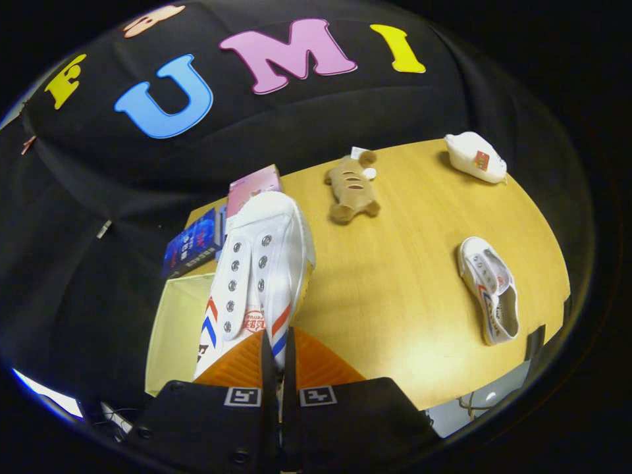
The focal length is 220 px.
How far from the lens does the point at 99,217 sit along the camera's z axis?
0.600 metres

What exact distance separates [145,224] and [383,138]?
1111 millimetres

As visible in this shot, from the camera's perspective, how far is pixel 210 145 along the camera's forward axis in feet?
2.007

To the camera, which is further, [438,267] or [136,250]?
[136,250]

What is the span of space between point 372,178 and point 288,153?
0.318 meters

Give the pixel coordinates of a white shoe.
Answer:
[262, 263]

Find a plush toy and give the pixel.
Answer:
(352, 187)

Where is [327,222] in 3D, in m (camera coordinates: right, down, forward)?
(0.030, -0.043, 0.543)

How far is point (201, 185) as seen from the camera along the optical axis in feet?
2.453

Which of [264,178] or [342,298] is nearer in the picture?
[342,298]

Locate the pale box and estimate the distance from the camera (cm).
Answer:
(176, 329), 31.9 cm

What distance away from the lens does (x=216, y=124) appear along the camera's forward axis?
0.552m

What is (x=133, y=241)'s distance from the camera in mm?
758

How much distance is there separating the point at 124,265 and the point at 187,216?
1.352 feet

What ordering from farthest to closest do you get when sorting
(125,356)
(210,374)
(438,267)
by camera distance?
(125,356) → (438,267) → (210,374)

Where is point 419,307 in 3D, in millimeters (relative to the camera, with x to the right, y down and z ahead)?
(192, 141, 341)

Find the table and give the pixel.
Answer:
[394,289]

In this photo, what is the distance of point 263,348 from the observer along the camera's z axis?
0.104 m

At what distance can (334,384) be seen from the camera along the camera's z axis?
7.0 cm

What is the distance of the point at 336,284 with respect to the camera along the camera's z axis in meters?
0.426

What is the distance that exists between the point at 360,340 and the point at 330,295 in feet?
0.394
